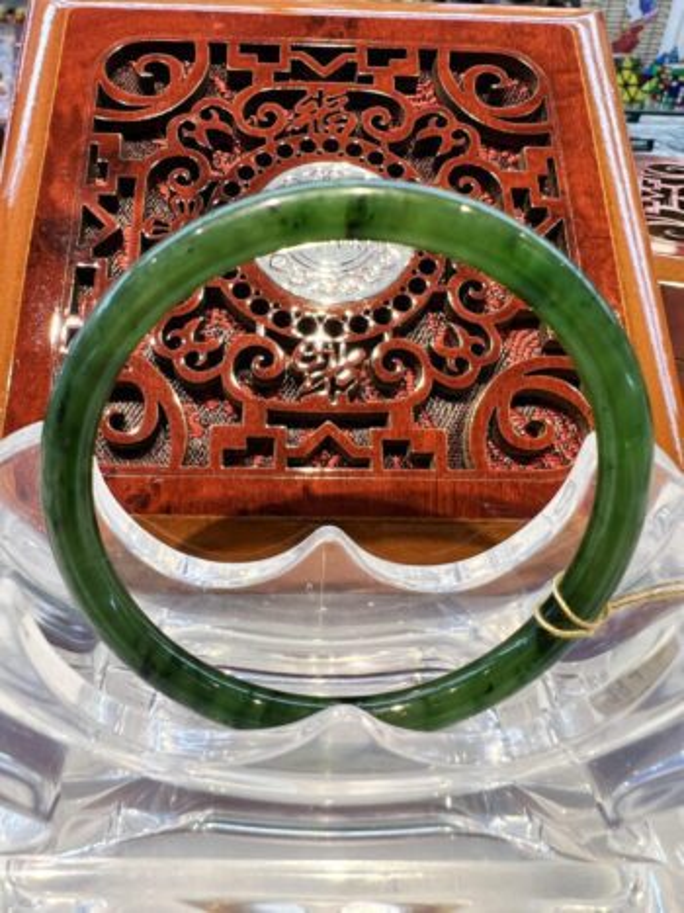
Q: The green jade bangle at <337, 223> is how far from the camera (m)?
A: ~0.187 m
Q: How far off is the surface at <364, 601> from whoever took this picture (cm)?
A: ~23.3 cm
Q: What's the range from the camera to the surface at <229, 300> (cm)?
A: ~27.7 cm
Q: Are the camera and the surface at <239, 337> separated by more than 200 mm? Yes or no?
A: yes
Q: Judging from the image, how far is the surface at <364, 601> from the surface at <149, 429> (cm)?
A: ~5.3 cm
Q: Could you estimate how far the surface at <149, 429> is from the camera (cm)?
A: ~26.2 cm
